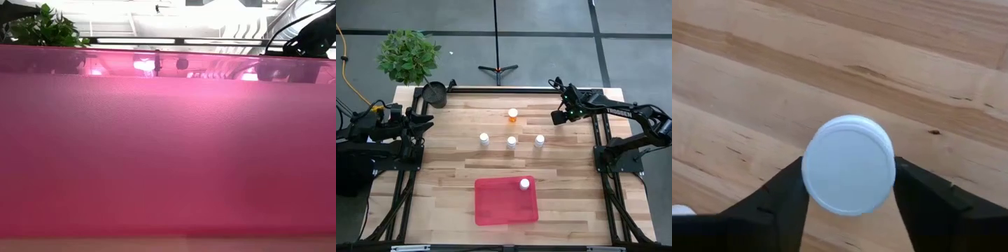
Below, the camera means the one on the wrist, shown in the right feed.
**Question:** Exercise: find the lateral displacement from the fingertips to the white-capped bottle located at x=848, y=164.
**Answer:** Left: 0.5 centimeters

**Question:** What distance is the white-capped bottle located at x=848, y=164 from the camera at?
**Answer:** 8.1 centimeters

